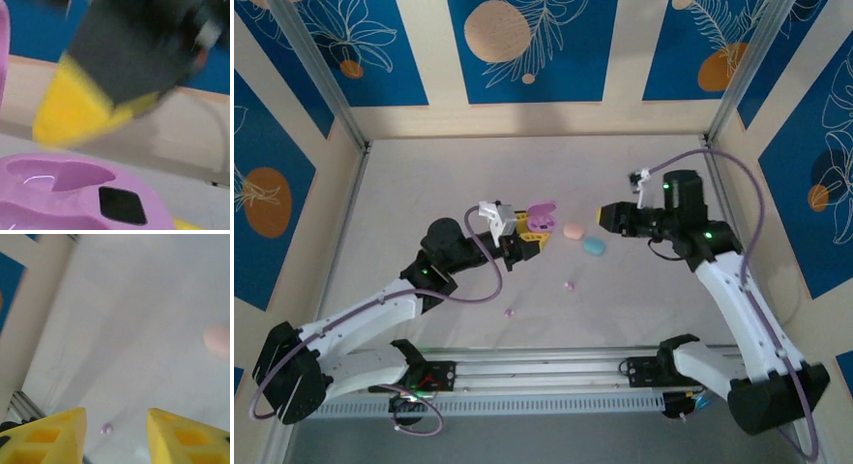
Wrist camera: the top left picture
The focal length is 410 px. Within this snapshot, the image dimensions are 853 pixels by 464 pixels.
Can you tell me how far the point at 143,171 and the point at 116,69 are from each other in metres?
0.509

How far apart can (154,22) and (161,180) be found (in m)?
0.492

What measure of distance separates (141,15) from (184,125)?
1.764 ft

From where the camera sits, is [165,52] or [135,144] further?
[135,144]

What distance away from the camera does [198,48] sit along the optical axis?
216mm

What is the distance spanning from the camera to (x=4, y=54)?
0.095 m

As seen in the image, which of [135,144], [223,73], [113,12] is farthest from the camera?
[135,144]

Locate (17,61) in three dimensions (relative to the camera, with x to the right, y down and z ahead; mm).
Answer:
(-184, -101, 755)

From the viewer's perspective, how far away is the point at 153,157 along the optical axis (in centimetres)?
77.3

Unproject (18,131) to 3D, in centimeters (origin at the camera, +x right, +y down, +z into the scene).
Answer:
(-18.9, 3.2, 78.9)

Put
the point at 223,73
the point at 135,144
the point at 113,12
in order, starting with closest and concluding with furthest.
the point at 113,12 → the point at 223,73 → the point at 135,144

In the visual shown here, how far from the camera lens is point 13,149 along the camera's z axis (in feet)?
2.282

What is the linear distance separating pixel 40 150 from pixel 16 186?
0.639 metres

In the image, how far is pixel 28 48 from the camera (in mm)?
740

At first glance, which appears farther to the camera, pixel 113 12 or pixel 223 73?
pixel 223 73

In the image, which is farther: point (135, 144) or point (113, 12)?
point (135, 144)

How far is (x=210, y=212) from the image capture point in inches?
24.43

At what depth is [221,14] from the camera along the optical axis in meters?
0.237

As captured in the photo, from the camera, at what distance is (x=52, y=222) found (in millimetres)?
74

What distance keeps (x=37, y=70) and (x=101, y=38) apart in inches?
22.72

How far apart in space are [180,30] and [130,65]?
0.116ft

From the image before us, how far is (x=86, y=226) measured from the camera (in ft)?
0.242

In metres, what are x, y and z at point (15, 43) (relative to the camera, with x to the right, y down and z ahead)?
(-0.185, -0.133, 0.741)
